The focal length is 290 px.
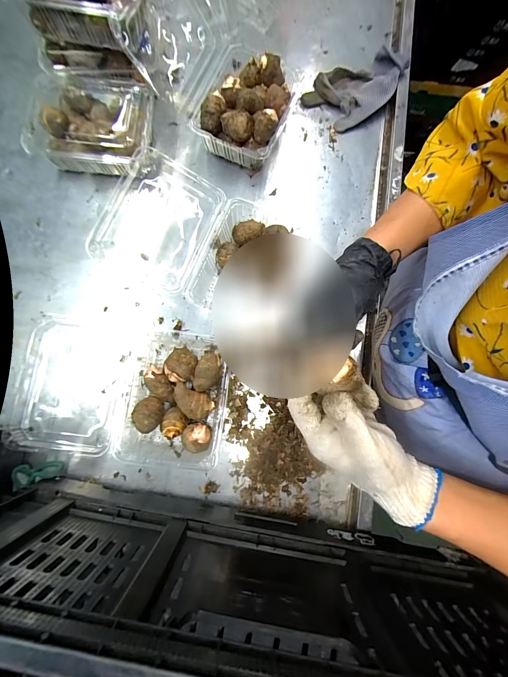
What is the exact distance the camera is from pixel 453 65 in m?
0.92

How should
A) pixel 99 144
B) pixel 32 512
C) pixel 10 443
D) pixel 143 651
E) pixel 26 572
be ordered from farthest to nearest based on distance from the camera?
pixel 99 144 > pixel 10 443 > pixel 32 512 > pixel 26 572 > pixel 143 651

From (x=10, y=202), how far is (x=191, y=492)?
1.748 feet

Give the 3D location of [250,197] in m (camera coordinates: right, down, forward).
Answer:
(-0.006, -0.239, 0.482)

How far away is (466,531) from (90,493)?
0.40m

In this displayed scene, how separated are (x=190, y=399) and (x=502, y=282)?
0.34 m

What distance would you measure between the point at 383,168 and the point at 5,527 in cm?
70.7

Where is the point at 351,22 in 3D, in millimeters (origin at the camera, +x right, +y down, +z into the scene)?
(182, -590, 532)

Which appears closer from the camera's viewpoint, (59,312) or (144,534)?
(144,534)

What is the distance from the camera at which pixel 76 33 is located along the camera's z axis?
403 mm

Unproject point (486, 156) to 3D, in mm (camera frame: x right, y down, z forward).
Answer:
(219, -172, 268)

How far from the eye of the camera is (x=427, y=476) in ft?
0.81

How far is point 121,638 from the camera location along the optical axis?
17.6 cm

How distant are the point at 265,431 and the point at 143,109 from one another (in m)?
0.52

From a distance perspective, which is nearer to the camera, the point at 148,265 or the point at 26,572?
the point at 26,572

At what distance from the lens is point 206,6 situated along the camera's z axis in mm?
481

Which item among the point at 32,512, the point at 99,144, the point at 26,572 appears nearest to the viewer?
the point at 26,572

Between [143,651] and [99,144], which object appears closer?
[143,651]

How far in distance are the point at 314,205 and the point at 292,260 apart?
11.6 cm

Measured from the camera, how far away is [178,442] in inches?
16.11

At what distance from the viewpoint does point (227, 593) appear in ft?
0.82

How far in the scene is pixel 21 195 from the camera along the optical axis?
461mm

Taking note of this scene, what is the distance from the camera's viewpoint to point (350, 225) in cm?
47.0
